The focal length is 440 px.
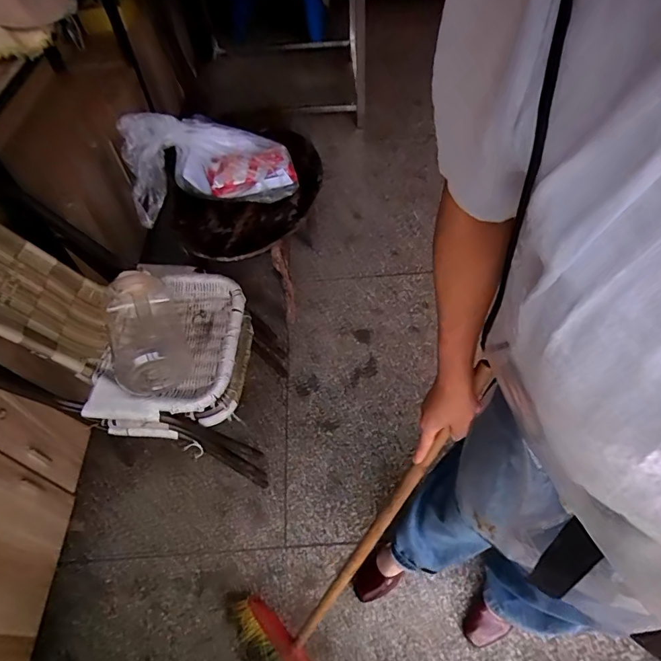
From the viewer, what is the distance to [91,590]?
106.1cm

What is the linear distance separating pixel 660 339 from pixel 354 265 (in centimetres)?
150.3

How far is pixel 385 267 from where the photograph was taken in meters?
1.654

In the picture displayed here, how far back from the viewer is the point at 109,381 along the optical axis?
876 millimetres

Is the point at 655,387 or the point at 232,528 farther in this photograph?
the point at 232,528

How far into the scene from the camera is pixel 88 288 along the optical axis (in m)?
0.942

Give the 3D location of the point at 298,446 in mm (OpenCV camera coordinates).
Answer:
(-92, 332, 1260)

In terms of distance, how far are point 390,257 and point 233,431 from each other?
0.870 meters

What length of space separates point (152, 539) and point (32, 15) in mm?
1333

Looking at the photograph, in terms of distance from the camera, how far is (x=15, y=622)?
872 millimetres

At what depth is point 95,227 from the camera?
1278mm

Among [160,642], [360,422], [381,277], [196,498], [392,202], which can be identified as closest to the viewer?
[160,642]

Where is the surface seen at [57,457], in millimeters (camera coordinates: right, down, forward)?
(-640, 298, 1044)

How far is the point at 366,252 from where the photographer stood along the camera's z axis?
67.40 inches

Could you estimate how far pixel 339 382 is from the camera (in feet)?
4.513

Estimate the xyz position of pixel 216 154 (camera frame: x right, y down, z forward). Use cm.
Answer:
(-30.9, -47.5, 120.6)

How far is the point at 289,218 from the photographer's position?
3.937 feet

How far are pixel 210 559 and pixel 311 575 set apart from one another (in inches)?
10.07

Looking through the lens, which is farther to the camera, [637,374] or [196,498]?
[196,498]

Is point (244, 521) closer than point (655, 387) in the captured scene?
No

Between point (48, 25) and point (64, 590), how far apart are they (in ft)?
4.488

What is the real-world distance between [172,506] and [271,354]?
51.3cm

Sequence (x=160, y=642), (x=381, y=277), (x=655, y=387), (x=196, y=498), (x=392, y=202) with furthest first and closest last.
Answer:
1. (x=392, y=202)
2. (x=381, y=277)
3. (x=196, y=498)
4. (x=160, y=642)
5. (x=655, y=387)
